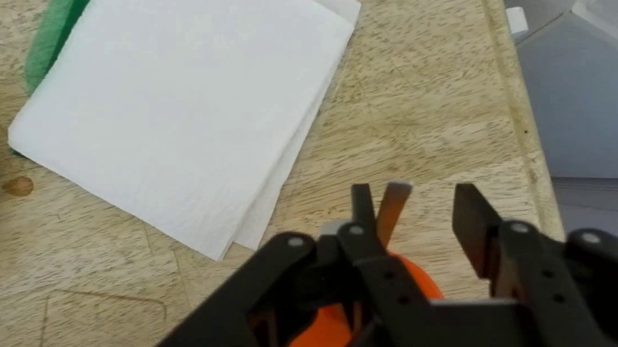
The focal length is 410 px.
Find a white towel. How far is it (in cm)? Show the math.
Pixel: (191, 100)
Opposite edges: (72, 32), (305, 138)
Size in the image = √((305 - 72)² + (138 - 32)²) = 256 px
True size ≈ 15.1 cm
Distance from the camera = focal length · true size / size in the image = 410 · 15.1 / 256 = 24.2 cm
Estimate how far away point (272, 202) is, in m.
0.246
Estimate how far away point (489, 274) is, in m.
0.137
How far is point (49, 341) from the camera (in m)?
0.245
